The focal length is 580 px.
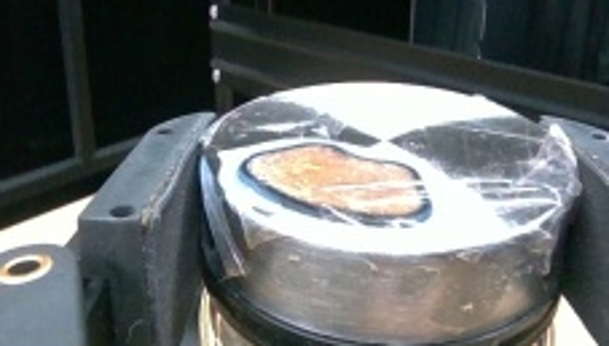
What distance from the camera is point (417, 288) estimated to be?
7.3cm

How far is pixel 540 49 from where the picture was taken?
2049 millimetres

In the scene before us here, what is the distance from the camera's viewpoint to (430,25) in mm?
1670

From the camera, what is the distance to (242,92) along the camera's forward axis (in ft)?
1.384

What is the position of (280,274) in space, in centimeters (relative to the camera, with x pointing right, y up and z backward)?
(-0.3, -1.3, -7.7)

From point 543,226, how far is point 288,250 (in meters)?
0.033

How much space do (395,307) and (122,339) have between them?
0.035 metres

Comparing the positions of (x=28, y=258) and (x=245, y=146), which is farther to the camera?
(x=245, y=146)

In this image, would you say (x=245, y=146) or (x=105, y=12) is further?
(x=105, y=12)

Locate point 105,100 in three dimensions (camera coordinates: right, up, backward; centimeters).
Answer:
(-43.6, 16.1, -128.7)

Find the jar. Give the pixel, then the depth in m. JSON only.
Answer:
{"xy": [387, 197], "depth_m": 0.082}

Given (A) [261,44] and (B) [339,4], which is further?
(B) [339,4]

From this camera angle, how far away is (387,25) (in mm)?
1394

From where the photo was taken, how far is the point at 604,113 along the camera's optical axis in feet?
0.852

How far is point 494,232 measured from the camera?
7.4 cm

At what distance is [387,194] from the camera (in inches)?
3.24

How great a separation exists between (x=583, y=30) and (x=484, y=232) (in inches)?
85.12

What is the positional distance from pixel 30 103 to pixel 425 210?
1.235 meters
